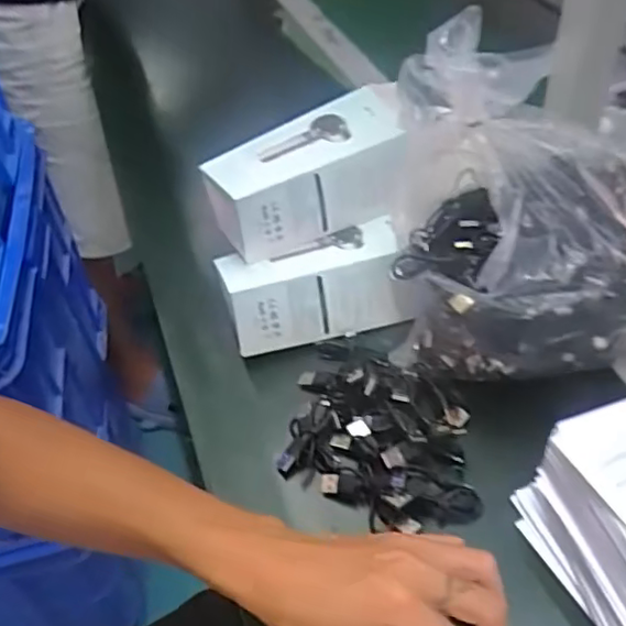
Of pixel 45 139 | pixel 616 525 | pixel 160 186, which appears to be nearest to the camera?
pixel 616 525

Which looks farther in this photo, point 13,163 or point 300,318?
point 13,163

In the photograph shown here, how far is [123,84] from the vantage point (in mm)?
992

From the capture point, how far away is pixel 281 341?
532mm

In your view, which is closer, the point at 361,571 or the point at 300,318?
the point at 361,571

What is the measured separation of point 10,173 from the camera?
0.880 m

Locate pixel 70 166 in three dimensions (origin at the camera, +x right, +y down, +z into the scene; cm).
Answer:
(-38.9, -23.4, 113.8)

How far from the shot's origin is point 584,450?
0.346 metres

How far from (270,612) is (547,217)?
27.5cm

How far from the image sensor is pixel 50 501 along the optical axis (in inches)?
15.65

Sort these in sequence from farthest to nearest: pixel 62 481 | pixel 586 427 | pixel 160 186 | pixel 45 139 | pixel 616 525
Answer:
pixel 45 139 → pixel 160 186 → pixel 62 481 → pixel 586 427 → pixel 616 525

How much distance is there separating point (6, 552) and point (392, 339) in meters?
0.667

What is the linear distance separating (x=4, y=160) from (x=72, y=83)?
26.6 centimetres

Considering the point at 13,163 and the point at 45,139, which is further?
the point at 45,139

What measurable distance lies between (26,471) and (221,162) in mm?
275

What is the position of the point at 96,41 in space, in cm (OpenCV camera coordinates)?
(-33.0, -41.3, 109.3)

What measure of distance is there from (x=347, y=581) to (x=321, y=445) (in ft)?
0.481

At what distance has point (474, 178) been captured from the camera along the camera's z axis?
460mm

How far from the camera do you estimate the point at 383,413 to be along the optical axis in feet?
1.504

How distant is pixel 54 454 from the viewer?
406 millimetres

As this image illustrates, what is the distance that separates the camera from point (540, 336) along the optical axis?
1.412 feet

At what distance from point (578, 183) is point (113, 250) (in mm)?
974

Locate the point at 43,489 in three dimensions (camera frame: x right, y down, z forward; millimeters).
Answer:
(-157, 103, 398)
